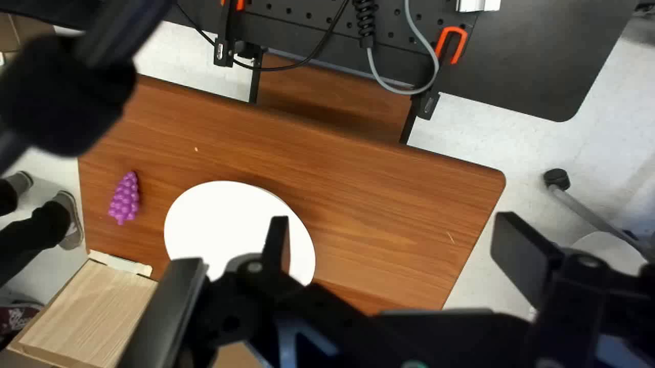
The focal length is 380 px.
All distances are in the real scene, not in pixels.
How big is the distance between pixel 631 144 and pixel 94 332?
139.7cm

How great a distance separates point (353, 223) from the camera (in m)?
0.526

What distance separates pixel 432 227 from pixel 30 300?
1.957 m

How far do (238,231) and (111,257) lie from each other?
0.825 feet

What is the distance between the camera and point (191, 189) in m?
0.486

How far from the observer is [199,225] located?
53.2cm

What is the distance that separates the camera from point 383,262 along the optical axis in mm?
549

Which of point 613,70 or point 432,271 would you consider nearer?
point 432,271

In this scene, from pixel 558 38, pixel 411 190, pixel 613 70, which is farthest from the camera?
pixel 613 70

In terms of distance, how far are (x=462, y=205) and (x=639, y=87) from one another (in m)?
0.923

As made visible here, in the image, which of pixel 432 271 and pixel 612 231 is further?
pixel 612 231

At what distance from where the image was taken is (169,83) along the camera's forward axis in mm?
492

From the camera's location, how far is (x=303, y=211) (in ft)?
1.746

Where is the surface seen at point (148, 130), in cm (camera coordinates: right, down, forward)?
(-25.0, -7.7, 52.3)

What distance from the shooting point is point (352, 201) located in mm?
508

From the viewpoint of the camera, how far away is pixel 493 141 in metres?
1.177

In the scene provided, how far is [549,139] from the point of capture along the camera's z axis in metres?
1.144

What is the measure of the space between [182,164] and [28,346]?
0.344 meters

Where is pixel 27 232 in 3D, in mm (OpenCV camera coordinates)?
(-960, 152, 1205)

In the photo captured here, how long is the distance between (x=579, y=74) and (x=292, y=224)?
0.364 meters

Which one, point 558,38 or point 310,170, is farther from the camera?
point 310,170

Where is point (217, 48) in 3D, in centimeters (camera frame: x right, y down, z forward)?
(-13.4, -16.7, 45.9)

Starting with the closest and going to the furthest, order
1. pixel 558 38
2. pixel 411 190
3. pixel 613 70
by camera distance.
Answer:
pixel 558 38, pixel 411 190, pixel 613 70
